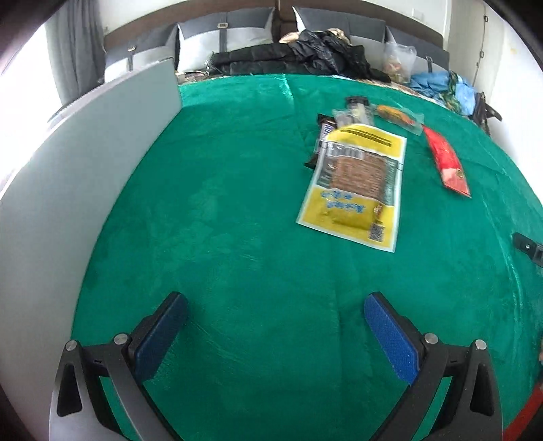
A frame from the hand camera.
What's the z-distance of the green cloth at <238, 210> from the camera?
The depth is 15.0 centimetres.
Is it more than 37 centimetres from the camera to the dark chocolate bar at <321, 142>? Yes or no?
No
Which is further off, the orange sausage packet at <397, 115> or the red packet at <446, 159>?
It would be the orange sausage packet.
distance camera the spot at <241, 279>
Close to 12.0 centimetres.
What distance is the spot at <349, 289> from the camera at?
About 11.4 centimetres.
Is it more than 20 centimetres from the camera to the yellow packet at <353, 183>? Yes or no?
No
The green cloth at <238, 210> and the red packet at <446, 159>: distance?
Best guess: 23.9 centimetres.
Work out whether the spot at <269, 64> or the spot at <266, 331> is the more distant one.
It would be the spot at <269, 64>.
